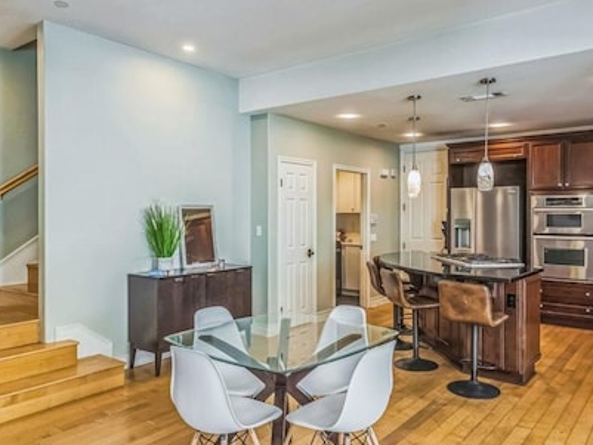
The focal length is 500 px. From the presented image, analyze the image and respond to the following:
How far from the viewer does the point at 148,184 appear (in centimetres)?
478

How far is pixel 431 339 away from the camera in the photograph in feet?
16.4

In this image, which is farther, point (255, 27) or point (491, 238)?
point (491, 238)

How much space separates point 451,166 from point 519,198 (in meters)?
1.12

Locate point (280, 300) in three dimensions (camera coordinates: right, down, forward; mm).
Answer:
(-180, 904, 5743)

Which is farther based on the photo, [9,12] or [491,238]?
[491,238]

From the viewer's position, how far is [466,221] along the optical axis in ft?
22.4

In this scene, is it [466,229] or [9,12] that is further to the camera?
[466,229]

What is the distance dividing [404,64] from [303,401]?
300 centimetres

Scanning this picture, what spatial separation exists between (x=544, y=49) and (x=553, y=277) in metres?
3.52

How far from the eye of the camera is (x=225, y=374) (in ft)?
9.36

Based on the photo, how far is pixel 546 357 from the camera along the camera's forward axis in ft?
15.7

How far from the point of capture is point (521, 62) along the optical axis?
370cm

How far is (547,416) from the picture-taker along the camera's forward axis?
3.37 m

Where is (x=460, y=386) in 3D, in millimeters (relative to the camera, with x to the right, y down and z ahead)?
(1310, 1305, 3915)

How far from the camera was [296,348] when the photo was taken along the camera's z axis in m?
2.68

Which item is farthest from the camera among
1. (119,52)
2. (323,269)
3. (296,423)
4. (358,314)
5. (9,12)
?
(323,269)

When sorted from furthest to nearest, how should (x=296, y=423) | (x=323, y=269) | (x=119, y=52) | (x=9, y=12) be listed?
(x=323, y=269) > (x=119, y=52) > (x=9, y=12) > (x=296, y=423)

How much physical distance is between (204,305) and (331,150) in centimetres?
296

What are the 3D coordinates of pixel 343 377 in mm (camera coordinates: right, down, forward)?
(269, 869, 2779)

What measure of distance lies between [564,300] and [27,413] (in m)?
5.79

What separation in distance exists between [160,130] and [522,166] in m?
5.06

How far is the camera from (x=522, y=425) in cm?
324
